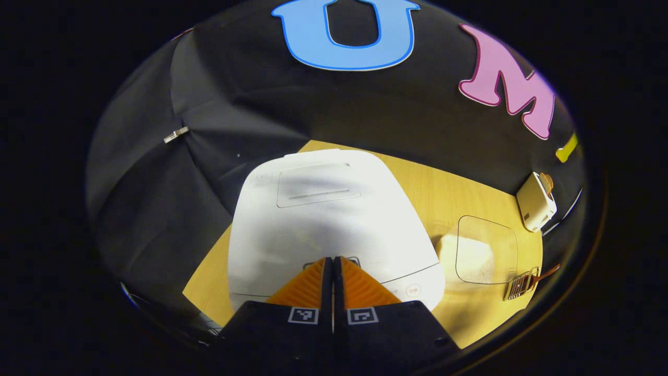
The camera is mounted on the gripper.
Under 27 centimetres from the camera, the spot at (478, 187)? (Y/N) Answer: N.
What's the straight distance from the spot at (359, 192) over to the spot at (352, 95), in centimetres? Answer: 32.6 centimetres.
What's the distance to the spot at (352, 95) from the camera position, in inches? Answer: 14.5 inches.
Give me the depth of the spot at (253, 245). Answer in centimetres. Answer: 15.8 centimetres.
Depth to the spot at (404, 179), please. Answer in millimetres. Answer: 521 millimetres.
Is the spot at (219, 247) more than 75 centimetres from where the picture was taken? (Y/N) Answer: N.
